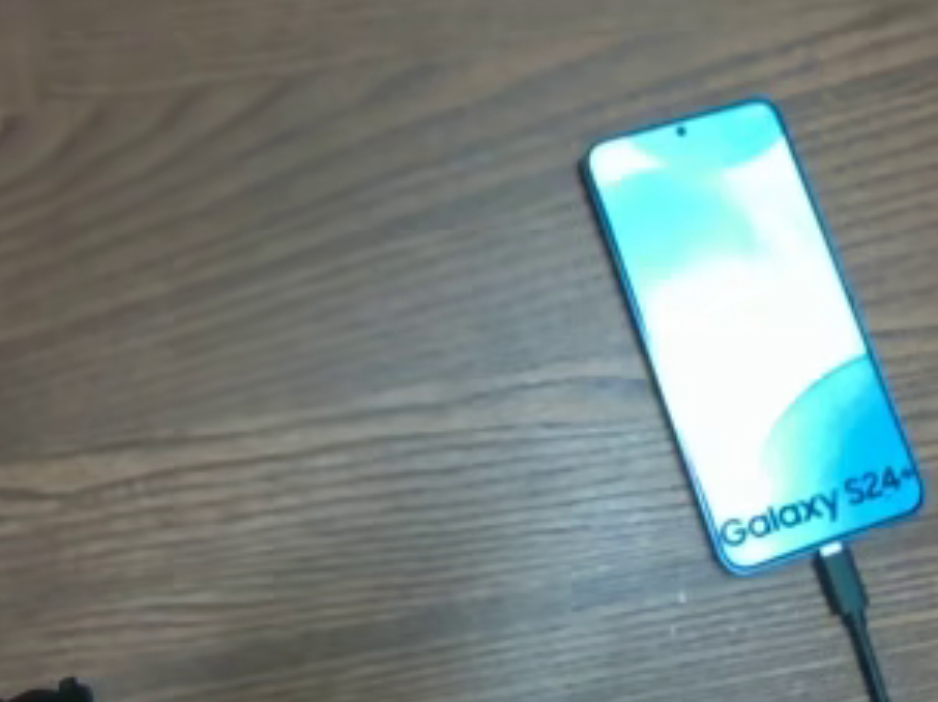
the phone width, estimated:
2.9 inches
